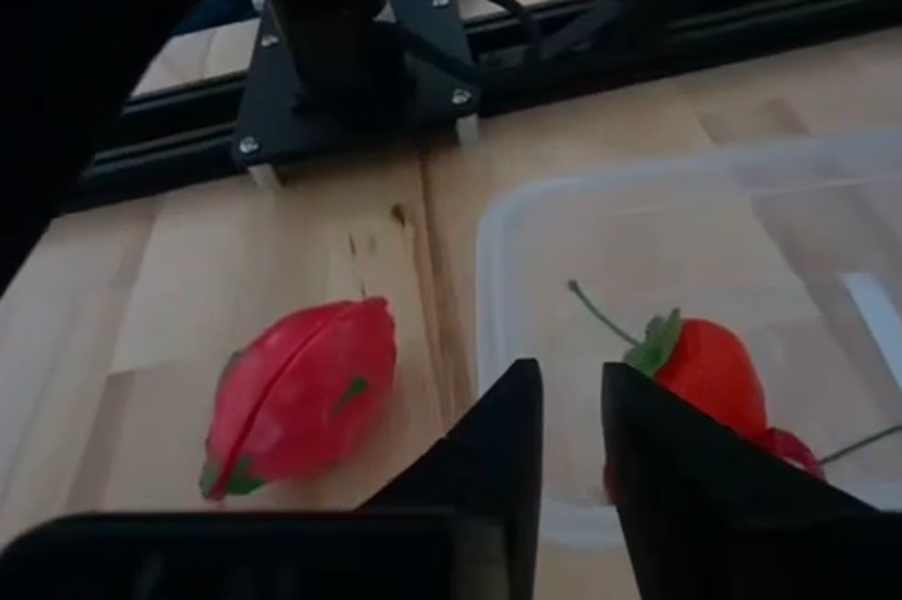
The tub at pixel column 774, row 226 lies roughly 16.3 centimetres from the fingertips.
